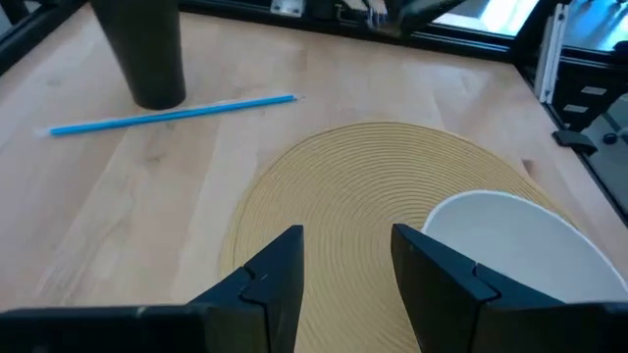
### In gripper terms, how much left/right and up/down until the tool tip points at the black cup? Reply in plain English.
Before approaching the black cup, the arm must first move 0.170 m left and 0.093 m up.

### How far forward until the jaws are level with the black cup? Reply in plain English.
Ignoring sideways offset, the black cup is ahead of the fingertips along the gripper's pointing direction by 0.215 m.

